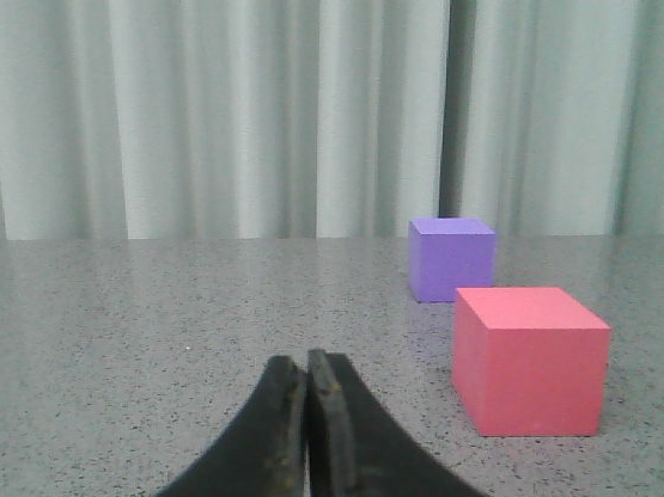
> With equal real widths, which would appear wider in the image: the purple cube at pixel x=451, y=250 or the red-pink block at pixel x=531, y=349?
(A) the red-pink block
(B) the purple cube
A
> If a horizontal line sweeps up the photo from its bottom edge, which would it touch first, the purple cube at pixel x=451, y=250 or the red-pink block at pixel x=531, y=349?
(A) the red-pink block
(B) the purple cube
A
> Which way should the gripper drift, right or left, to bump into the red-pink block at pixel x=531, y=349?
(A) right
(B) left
A
